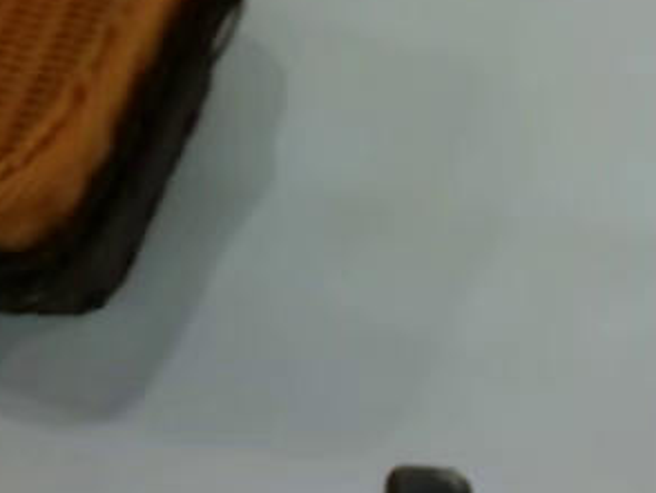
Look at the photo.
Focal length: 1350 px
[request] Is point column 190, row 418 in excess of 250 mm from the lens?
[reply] Yes
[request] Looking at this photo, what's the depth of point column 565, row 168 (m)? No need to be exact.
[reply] 0.57 m
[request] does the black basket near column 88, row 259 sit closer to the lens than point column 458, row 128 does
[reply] Yes
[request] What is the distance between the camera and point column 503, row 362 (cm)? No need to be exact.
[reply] 52 cm
